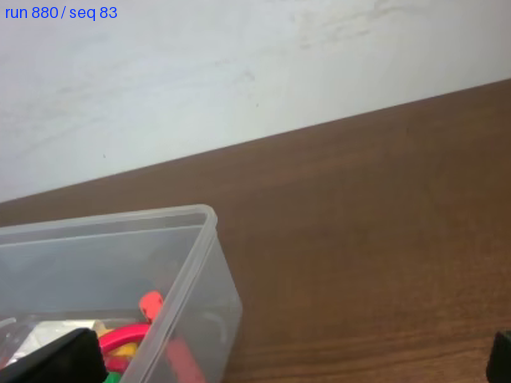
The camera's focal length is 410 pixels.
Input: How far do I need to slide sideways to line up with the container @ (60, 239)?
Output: Looks like 196 millimetres to the left.
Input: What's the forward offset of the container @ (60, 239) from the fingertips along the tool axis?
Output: Looks like 221 millimetres.
